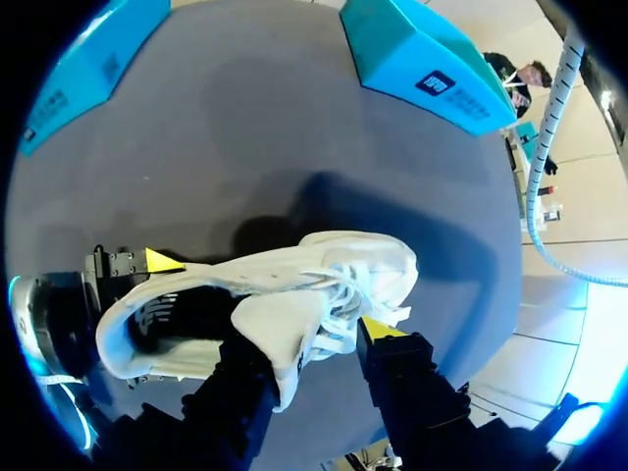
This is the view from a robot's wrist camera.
### What's the range from the camera to the surface at (465, 122)? [mm] Roughly is fine.
328 mm.

### What is the distance between the camera and the surface at (211, 379)? [mm] Roughly is fine.
61 mm.

### What distance is there between the surface at (335, 151) and the surface at (211, 379)? [mm] Roughly is fine.
247 mm.

### How far back from the lens is the surface at (323, 100)? [mm] Roughly is fine.
231 mm.

